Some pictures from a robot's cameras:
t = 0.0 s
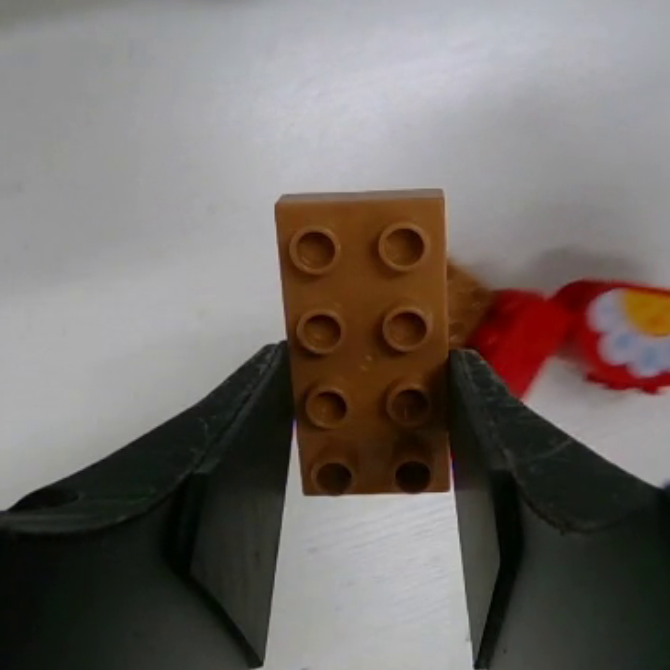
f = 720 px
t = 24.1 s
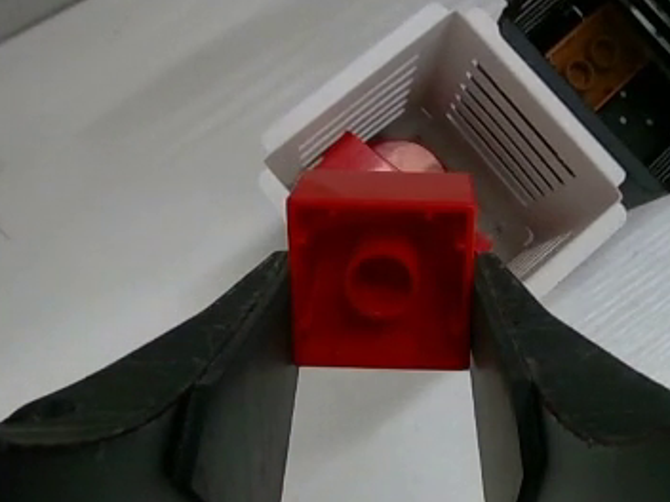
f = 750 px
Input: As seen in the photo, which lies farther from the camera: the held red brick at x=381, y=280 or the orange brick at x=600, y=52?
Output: orange brick
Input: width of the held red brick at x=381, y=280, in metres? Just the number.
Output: 0.032
